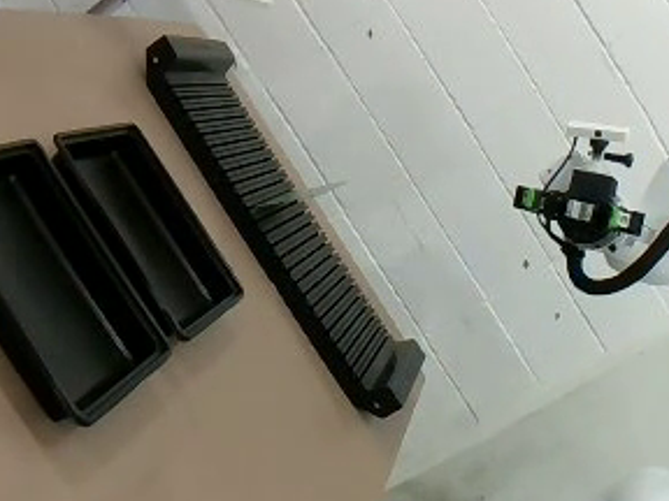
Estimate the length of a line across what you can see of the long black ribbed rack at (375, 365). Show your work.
Actual size ≈ 47.3 cm
Edge pixels: (168, 37), (403, 404)
Size in the image = sqrt((403 - 168)^2 + (404 - 37)^2) = 436 px
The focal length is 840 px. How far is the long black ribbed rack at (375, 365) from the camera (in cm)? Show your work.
Distance = focal length * actual size / size in the image = 840 * 47.3 / 436 = 91.1 cm
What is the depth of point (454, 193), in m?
2.001
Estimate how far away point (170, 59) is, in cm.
82.3
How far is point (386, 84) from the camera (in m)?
1.971
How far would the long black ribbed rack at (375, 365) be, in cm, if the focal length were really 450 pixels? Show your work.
Distance = focal length * actual size / size in the image = 450 * 47.3 / 436 = 48.8 cm
